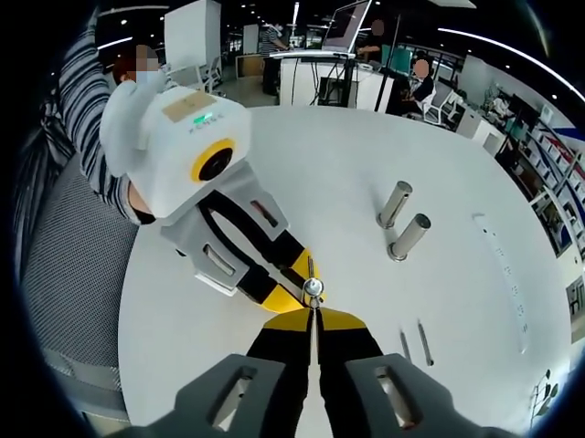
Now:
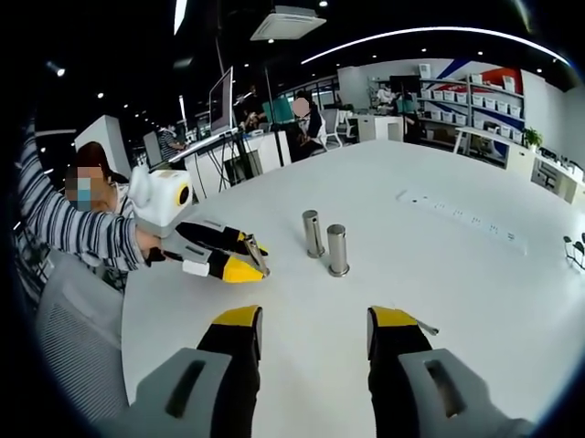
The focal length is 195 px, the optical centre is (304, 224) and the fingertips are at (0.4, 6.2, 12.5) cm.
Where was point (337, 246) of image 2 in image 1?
[412, 235]
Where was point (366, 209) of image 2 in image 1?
[445, 208]
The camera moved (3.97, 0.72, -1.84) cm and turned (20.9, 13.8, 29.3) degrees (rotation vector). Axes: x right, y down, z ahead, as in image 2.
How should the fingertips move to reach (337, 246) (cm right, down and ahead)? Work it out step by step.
Match in image 1: (412, 235)
Lens distortion: too large to triangulate
Depth ≈ 20.6 cm
Right of the camera = (x - centre x) · depth / focal length = (337 - 304) · 20.6 / 195 = 3.5 cm
Down from the camera = (y - centre y) · depth / focal length = (246 - 224) · 20.6 / 195 = 2.3 cm
From the fingertips = (right, down, depth) - fingertips = (3.5, 2.3, 20.6) - (0.4, 6.2, 12.5) = (3.1, -3.9, 8.1) cm
Is that point where the fingertips would close? no
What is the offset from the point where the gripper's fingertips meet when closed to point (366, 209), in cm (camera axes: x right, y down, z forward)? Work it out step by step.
Match in image 1: (445, 208)
Lens distortion: too large to triangulate
Depth ≈ 35.0 cm
Right of the camera ≈ 11.7 cm
Down from the camera ≈ -2.8 cm
From the fingertips = (right, down, depth) - fingertips = (11.7, -2.8, 35.0) - (0.4, 6.2, 12.5) = (11.3, -9.0, 22.5) cm
Is that point where the fingertips would close? no
